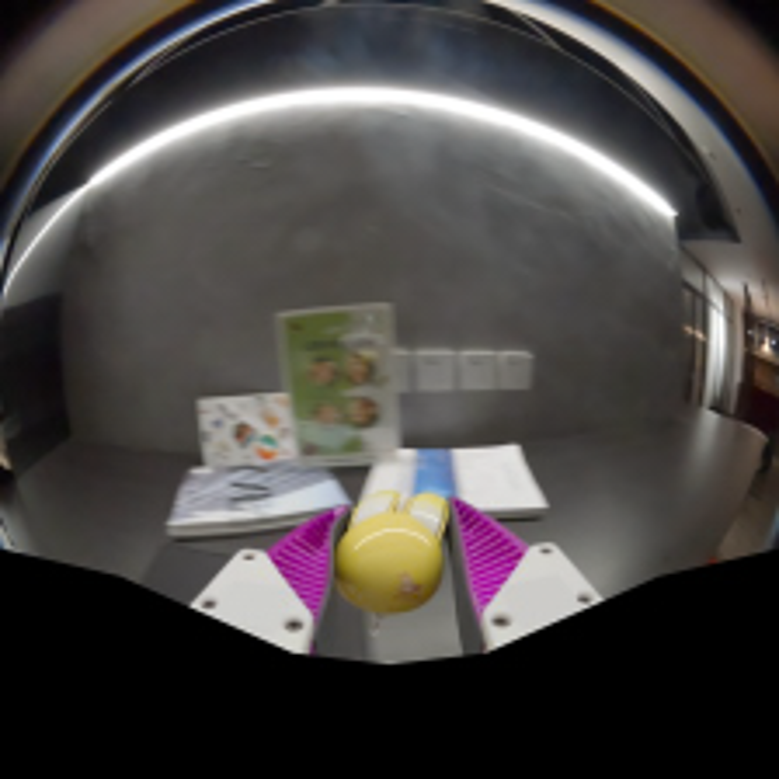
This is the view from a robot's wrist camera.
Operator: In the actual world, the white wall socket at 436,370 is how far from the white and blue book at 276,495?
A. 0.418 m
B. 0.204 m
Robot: A
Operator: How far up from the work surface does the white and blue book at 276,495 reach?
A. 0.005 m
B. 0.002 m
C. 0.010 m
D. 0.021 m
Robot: D
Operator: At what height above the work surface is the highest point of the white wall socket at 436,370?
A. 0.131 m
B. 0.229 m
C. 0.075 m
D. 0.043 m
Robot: B
